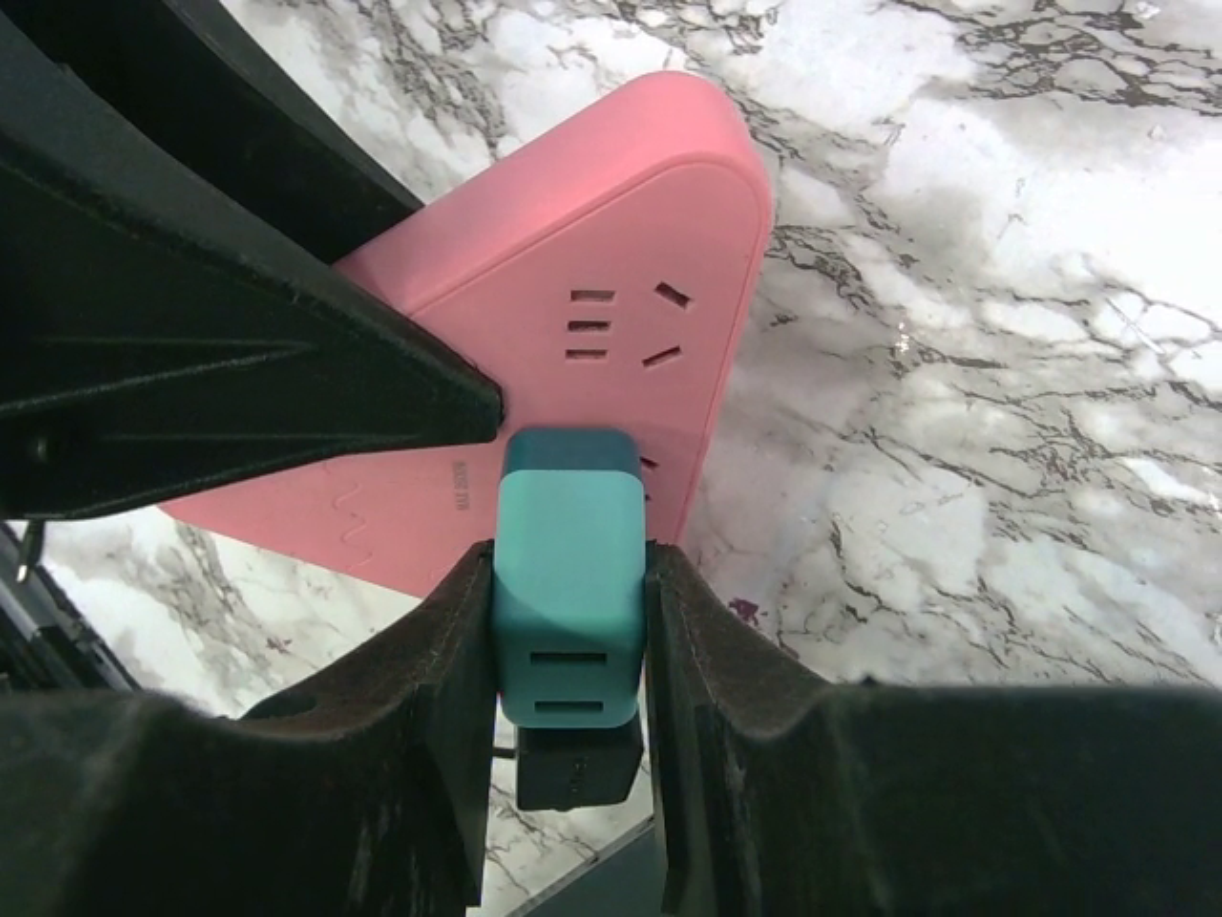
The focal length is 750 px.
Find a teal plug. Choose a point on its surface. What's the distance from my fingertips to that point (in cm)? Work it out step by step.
Where the fingertips would meet: at (587, 562), depth ≈ 14.9 cm
Teal plug: at (569, 505), depth ≈ 13.1 cm
Forward = object depth - fingertip depth = 13.1 - 14.9 = -1.8 cm
Right of the fingertips ≈ -0.2 cm
Down from the fingertips ≈ -1.2 cm
Total distance = √(forward² + right² + down²) = √((-1.8)² + (-0.2)² + (-1.2)²) = 2.2 cm
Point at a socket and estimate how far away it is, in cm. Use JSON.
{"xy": [587, 268], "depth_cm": 12.3}
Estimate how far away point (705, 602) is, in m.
0.11
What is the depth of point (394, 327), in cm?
12.0
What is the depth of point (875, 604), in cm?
20.5
